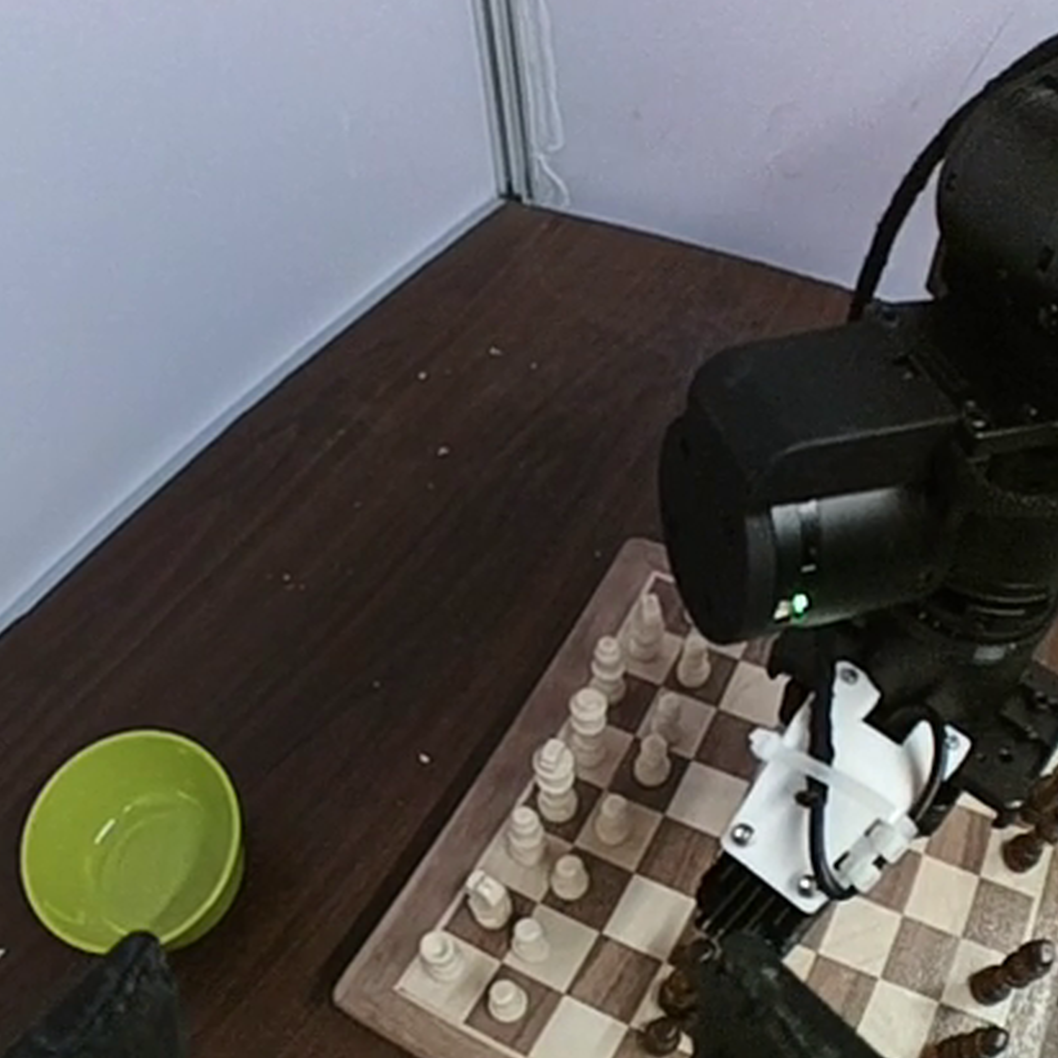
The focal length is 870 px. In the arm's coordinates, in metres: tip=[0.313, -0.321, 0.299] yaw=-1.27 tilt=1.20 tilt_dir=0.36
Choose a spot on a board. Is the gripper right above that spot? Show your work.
Board: pixel (889, 958)
Going straight down, the gripper lands: below the image
Gap right in the image ≈ 0.150 m
Gap up in the image ≈ 0.057 m
Image right, in the arm's axes = (cos(yaw), sin(yaw)) = (cos(-1.27), sin(-1.27)) = (0.296, -0.955)
Image up, in the arm's axes = (-sin(yaw), cos(yaw)) = (0.955, 0.296)
Move = gap right × image right + gap up × image up = 0.150 × (0.296, -0.955) + 0.057 × (0.955, 0.296) = (0.099, -0.126) m
Target = tip + move = (0.313, -0.321) + (0.099, -0.126) = (0.412, -0.447) m
Distance to move = √(0.099² + (-0.126)²) = 0.160 m
Lined up (within 0.02 m)? 0.160 ≥ 0.02, so no
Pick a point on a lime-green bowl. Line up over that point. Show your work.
Lime-green bowl: pixel (129, 850)
Going straight down, the gripper lands: below the image
Gap right in the image ≈ -0.199 m
Gap up in the image ≈ 0.138 m
Image right, in the arm's axes = (cos(yaw), sin(yaw)) = (cos(-1.27), sin(-1.27)) = (0.296, -0.955)
Image up, in the arm's axes = (-sin(yaw), cos(yaw)) = (0.955, 0.296)
Move = gap right × image right + gap up × image up = -0.199 × (0.296, -0.955) + 0.138 × (0.955, 0.296) = (0.073, 0.231) m
Target = tip + move = (0.313, -0.321) + (0.073, 0.231) = (0.386, -0.090) m
Distance to move = √(0.073² + 0.231²) = 0.242 m
Lined up before the move (within 0.02 m)? 0.242 ≥ 0.02, so no
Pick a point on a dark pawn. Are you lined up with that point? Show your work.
Dark pawn: pixel (1028, 966)
Going straight down, the gripper lands: below the image
Gap right in the image ≈ 0.189 m
Gap up in the image ≈ 0.030 m
Image right, in the arm's axes = (cos(yaw), sin(yaw)) = (cos(-1.27), sin(-1.27)) = (0.296, -0.955)
Image up, in the arm's axes = (-sin(yaw), cos(yaw)) = (0.955, 0.296)
Move = gap right × image right + gap up × image up = 0.189 × (0.296, -0.955) + 0.030 × (0.955, 0.296) = (0.085, -0.172) m
Target = tip + move = (0.313, -0.321) + (0.085, -0.172) = (0.398, -0.493) m
Distance to move = √(0.085² + (-0.172)²) = 0.192 m
Lined up (within 0.02 m)? 0.192 ≥ 0.02, so no
